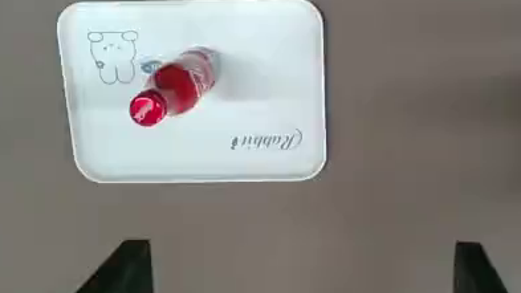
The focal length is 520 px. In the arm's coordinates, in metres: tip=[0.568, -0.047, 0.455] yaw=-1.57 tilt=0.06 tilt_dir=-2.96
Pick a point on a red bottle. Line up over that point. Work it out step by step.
Red bottle: at (179, 82)
Where the gripper would land: (329, 55)
Gap right in the picture ≈ -0.138 m
Gap up in the picture ≈ -0.009 m
Picture right, in the arm's axes = (cos(yaw), sin(yaw)) = (cos(-1.57), sin(-1.57)) = (0.001, -1.000)
Picture up, in the arm's axes = (-sin(yaw), cos(yaw)) = (1.000, 0.001)
Move = gap right × picture right + gap up × picture up = -0.138 × (0.001, -1.000) + (-0.009) × (1.000, 0.001) = (-0.009, 0.138) m
Goal = tip + move = (0.568, -0.047) + (-0.009, 0.138) = (0.559, 0.091) m
Distance to move = √((-0.009)² + 0.138²) = 0.138 m
Lined up before moving (within 0.02 m)? 0.138 ≥ 0.02, so no
